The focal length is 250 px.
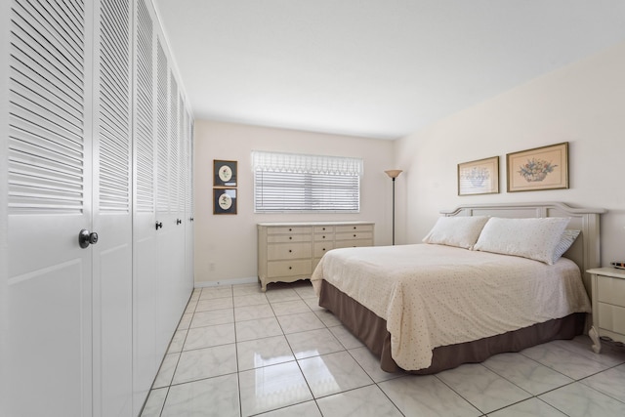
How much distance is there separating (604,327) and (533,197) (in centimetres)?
129

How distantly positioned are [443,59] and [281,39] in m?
1.46

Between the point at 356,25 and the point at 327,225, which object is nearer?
the point at 356,25

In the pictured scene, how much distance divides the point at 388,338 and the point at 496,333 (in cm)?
84

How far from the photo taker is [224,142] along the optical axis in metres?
3.83

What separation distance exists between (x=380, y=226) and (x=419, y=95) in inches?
93.3

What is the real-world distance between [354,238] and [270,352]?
230cm

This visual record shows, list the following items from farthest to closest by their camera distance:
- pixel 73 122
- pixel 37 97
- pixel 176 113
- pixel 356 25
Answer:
pixel 176 113, pixel 356 25, pixel 73 122, pixel 37 97

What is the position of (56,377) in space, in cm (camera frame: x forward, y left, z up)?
(69, 70, -46)

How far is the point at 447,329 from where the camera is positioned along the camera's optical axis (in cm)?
170

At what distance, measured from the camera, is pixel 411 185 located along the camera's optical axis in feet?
14.3

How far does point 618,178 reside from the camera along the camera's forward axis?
6.88ft

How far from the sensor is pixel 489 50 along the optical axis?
7.16ft

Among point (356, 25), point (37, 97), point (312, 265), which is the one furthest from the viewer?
point (312, 265)

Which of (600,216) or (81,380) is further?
(600,216)

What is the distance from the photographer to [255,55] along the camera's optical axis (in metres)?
2.23

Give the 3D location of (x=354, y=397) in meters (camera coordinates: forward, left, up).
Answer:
(1.53, -0.25, -1.14)

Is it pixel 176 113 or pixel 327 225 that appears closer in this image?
pixel 176 113

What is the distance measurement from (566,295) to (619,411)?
920 mm

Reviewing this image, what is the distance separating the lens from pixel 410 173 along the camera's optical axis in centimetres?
439

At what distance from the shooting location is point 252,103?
316 centimetres

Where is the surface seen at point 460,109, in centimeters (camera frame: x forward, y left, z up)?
(346, -201, 134)

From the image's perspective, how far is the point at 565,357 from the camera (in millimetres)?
1908
